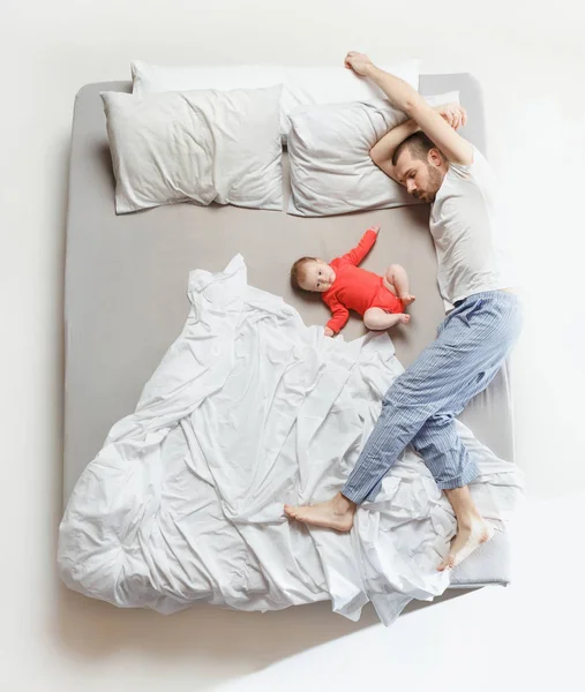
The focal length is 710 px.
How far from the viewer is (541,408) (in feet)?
7.15

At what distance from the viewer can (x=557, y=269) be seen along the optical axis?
89.6 inches

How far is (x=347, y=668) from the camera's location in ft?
6.41

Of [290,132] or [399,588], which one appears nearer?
[399,588]

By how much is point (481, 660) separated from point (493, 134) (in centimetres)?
164

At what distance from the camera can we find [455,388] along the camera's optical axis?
6.06 feet

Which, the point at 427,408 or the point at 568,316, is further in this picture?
the point at 568,316

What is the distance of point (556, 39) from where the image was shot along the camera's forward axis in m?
2.48

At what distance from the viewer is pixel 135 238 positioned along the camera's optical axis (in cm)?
202

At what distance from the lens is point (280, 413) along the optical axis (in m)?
1.85

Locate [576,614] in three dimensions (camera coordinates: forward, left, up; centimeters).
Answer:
(204, -81, -77)

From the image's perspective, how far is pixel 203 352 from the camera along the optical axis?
1.89 metres

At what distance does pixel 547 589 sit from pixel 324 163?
1.39 meters

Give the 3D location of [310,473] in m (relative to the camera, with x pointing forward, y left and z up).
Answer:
(1.81, -0.05, -0.32)

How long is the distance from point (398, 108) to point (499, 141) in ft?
1.71

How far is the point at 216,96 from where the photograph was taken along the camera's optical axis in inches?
79.0

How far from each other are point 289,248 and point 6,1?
136 cm

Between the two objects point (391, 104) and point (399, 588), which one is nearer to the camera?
point (399, 588)

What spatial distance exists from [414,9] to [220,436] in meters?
1.66

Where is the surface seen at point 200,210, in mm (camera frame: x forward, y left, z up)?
(2049, 265, 390)

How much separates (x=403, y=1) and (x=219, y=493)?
180 centimetres
